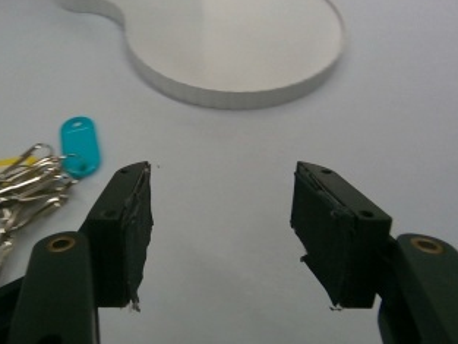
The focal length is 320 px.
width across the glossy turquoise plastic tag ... 0.023 m
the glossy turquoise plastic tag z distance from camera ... 0.195 m
